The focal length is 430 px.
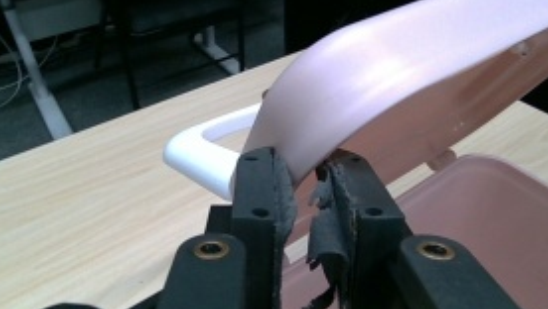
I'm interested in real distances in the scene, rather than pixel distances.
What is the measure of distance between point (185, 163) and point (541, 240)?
0.824 feet

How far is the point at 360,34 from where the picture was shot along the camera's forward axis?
0.317 ft

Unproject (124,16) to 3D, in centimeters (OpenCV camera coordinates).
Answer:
(-44.7, -41.1, 127.6)

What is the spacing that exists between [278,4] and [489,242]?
232.5 cm

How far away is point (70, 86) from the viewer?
5.833ft

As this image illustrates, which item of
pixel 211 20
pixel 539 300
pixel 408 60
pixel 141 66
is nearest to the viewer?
pixel 408 60

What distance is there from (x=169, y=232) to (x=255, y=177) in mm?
335

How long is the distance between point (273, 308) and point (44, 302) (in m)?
0.341

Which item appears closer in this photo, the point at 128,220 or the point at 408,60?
the point at 408,60

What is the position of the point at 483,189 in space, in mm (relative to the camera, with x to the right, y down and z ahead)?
(148, 25, 307)

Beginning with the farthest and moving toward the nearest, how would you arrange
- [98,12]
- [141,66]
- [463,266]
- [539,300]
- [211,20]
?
[141,66] → [98,12] → [211,20] → [539,300] → [463,266]

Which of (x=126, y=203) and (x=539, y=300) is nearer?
(x=539, y=300)

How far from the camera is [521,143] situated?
1.654 ft

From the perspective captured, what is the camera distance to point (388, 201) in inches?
3.27

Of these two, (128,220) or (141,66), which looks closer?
(128,220)

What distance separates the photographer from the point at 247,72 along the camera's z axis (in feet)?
2.092

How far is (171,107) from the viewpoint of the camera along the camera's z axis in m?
0.567

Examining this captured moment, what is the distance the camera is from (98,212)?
423 mm

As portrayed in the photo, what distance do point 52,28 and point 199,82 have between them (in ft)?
1.906

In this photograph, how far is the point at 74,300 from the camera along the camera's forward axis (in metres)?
0.349

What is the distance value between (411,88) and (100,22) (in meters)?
1.586

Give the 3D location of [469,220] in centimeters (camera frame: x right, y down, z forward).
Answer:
(14.4, 4.9, 32.0)

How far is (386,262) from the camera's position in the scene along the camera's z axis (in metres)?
0.079
